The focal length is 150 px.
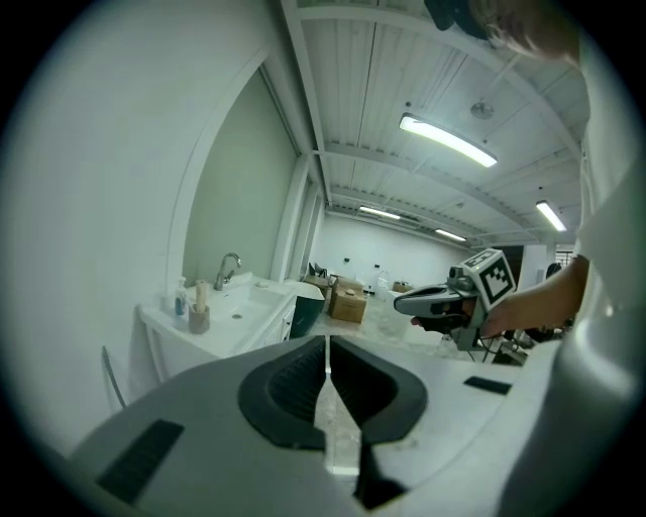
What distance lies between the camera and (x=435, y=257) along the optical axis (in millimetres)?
4818

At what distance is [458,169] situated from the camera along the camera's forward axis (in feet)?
5.932

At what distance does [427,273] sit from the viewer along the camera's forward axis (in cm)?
483.9

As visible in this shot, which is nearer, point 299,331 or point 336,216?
point 299,331

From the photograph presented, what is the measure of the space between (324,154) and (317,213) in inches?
74.95

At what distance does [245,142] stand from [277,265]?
1629mm

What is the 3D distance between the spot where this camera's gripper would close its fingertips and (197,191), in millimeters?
1086

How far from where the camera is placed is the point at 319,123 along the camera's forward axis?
159.2cm

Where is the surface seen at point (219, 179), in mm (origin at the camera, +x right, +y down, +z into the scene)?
(-743, -549, 865)

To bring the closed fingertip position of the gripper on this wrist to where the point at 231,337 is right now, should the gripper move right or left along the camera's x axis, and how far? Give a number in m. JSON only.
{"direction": "left", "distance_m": 0.381}

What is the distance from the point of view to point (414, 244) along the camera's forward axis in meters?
4.885

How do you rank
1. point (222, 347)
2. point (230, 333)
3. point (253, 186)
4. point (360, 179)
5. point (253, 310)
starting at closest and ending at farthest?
point (222, 347), point (230, 333), point (253, 310), point (253, 186), point (360, 179)

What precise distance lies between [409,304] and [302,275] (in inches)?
143.87

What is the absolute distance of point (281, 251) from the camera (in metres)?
2.230

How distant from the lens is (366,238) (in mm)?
5003

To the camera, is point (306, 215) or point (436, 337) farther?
point (306, 215)

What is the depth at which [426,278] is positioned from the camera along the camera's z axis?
4840mm

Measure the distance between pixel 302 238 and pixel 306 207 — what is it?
2.330ft

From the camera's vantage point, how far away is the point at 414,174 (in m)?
2.125

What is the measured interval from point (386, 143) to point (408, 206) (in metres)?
2.375

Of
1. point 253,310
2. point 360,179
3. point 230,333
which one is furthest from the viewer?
point 360,179

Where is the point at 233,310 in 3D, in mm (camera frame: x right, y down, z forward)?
(-642, 363, 931)

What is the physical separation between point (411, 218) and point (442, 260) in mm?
2047

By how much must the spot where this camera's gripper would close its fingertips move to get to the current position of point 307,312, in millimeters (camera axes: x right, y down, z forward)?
(-233, 587, 1617)

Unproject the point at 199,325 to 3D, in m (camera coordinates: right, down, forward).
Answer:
(-0.482, 0.256, 0.452)

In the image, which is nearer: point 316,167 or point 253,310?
point 253,310

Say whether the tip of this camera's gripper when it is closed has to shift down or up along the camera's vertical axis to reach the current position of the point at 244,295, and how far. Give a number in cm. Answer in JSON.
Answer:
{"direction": "down", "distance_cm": 23.9}
